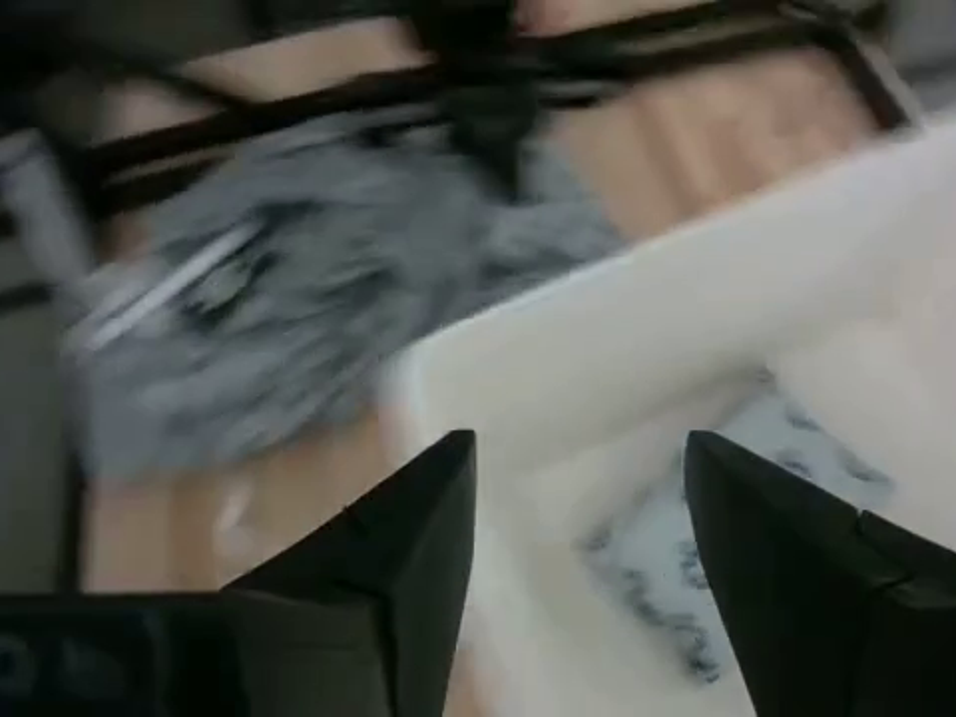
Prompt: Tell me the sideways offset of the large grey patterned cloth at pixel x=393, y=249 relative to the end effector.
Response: 4.4 in to the left

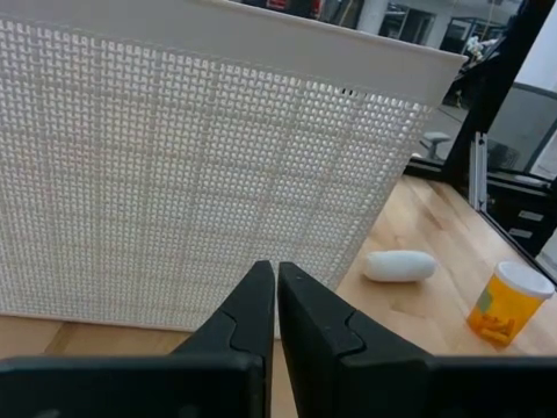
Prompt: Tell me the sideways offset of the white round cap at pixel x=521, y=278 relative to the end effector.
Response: 9.2 in to the right

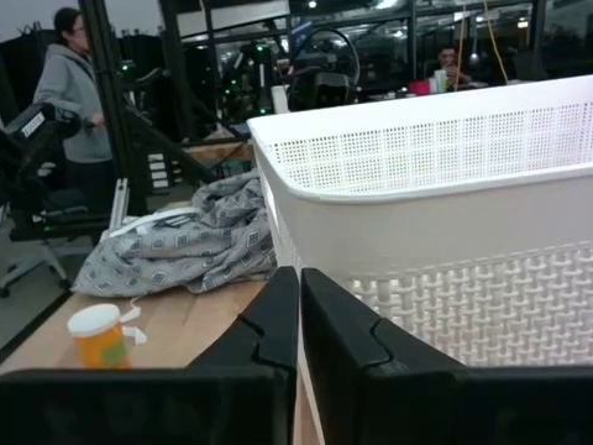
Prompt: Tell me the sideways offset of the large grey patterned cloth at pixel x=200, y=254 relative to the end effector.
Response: 4.0 in to the left

